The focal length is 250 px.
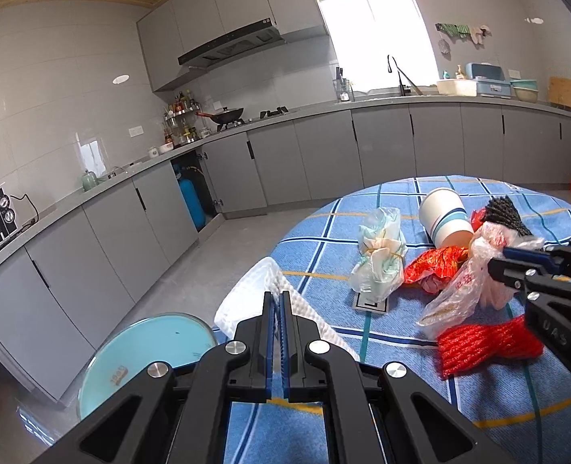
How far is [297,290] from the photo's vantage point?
27.6 centimetres

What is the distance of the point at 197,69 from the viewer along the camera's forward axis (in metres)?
1.941

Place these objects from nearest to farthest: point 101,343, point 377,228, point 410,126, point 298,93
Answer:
point 377,228, point 101,343, point 410,126, point 298,93

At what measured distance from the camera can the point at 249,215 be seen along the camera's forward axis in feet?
7.303

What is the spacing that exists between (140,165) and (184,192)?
57.1 centimetres

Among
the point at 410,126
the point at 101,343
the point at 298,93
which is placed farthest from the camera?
the point at 298,93

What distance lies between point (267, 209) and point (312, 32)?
1666mm

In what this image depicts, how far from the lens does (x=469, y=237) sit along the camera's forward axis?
22.8 cm

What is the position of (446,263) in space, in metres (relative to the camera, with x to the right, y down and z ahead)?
(0.163, 0.030, 0.212)

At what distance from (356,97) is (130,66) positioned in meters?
2.228

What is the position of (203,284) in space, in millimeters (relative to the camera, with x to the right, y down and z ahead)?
(-503, 322, 1441)

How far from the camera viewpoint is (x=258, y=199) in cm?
212.0

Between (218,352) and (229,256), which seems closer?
(218,352)

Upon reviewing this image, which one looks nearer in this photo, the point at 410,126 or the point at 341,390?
the point at 341,390

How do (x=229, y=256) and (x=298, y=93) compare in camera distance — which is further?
(x=298, y=93)

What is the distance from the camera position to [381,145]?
5.392 ft

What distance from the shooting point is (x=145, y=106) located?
6.426 ft

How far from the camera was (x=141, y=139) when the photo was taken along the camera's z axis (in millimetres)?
1946

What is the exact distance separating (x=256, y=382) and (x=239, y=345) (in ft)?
0.050

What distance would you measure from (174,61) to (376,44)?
1.910m

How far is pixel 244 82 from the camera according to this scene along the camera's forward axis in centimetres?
214.8

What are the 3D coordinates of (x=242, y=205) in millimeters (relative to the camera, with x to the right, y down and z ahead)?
(-378, -241, 2188)

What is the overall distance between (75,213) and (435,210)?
1.380m
